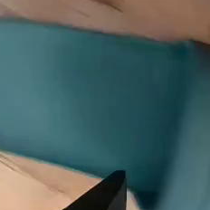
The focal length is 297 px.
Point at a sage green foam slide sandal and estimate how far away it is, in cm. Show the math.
Pixel: (145, 123)
Endpoints: (132, 193), (152, 40)
Size in the image = √((152 − 132)² + (193 − 40)²) = 154 px
Real size ≈ 10.5 cm
Distance from the camera = focal length × real size ÷ size in the image = 297 × 10.5 ÷ 154 = 20.2 cm
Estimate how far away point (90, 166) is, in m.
0.205
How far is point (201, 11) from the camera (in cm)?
19.1
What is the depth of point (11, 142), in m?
0.201
